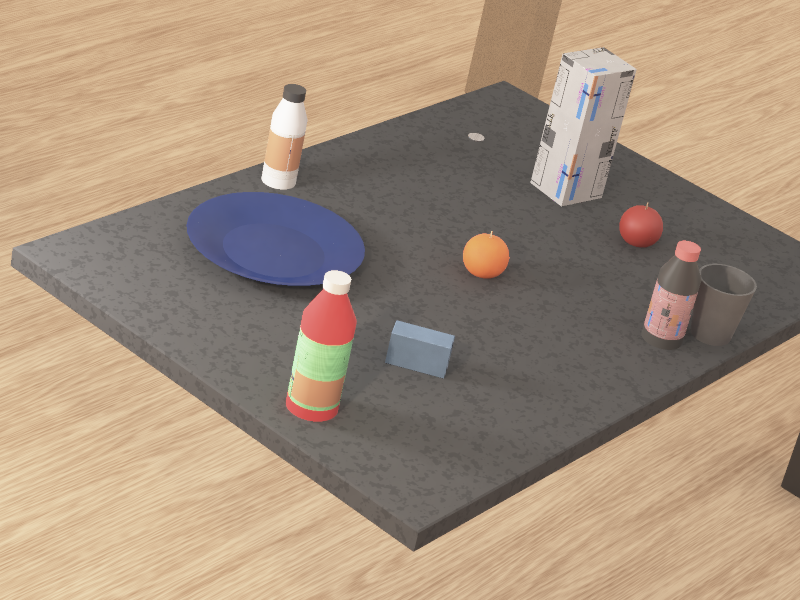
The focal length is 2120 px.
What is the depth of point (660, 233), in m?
2.904
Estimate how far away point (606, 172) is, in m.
3.003
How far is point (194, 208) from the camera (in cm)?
278.4
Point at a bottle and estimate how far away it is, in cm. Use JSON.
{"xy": [673, 298], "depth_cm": 266.5}
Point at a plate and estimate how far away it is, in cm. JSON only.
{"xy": [274, 238], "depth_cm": 274.8}
